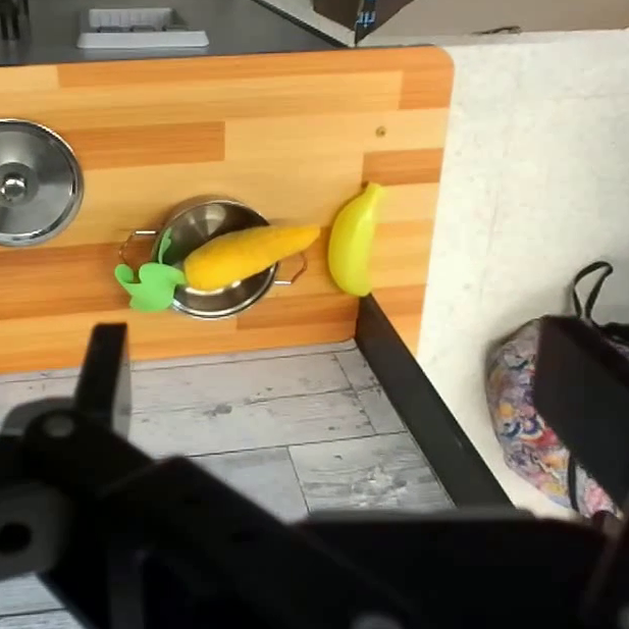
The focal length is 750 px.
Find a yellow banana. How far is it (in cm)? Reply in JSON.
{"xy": [356, 219], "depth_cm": 58.6}
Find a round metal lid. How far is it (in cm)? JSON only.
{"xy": [11, 178], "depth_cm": 54.1}
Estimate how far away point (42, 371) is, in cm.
61.8
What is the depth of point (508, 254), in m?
1.269
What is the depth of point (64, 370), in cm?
62.2
